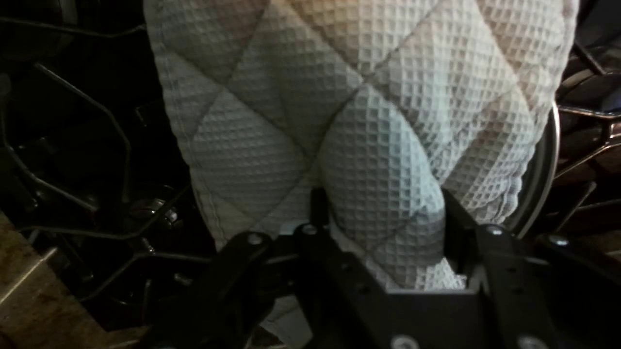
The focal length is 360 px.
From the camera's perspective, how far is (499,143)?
0.15 meters

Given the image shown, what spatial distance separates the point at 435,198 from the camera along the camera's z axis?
0.457 feet

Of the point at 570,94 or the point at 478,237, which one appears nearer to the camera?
the point at 478,237

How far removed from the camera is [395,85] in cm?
12.4

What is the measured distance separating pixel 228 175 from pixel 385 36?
3.39 inches

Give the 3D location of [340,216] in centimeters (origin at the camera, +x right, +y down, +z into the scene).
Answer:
(1.1, 1.7, 14.5)

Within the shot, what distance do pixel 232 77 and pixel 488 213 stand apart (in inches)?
5.30

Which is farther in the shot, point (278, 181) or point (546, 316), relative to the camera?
point (278, 181)

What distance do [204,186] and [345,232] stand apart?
0.07m

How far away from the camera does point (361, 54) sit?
0.399 feet

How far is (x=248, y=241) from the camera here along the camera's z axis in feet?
0.38

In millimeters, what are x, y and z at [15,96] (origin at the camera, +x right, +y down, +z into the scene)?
(-249, -67, 298)

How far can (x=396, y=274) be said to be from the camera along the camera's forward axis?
149 millimetres

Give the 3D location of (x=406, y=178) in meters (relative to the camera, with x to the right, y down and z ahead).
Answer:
(0.035, 0.001, 0.132)

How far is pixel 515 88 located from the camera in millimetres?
147

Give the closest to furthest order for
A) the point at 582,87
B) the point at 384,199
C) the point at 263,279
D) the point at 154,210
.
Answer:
the point at 263,279 → the point at 384,199 → the point at 582,87 → the point at 154,210

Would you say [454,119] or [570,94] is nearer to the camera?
[454,119]

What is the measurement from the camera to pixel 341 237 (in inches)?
5.87

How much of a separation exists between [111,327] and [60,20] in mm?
393

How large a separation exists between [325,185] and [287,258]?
3.9 centimetres

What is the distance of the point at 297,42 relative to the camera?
0.12 meters

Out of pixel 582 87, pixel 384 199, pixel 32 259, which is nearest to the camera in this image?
pixel 384 199
